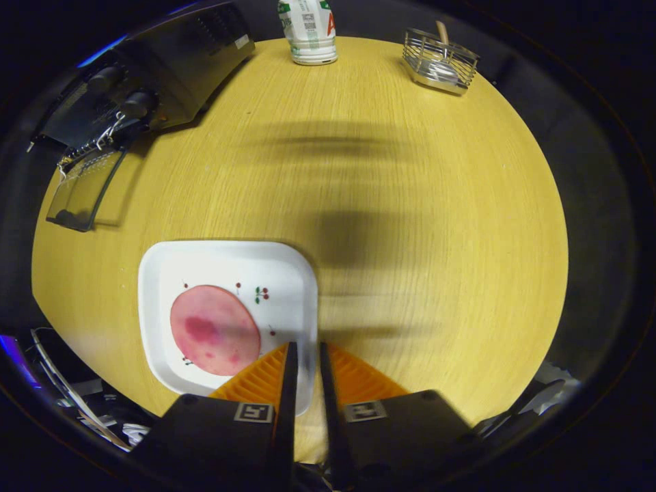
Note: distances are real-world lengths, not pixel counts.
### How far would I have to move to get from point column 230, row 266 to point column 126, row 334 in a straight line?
~7.6 inches

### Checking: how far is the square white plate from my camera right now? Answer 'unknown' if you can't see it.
~6.0 inches

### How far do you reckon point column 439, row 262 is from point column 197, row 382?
~9.1 inches

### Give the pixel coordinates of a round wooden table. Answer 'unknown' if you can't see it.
column 413, row 225

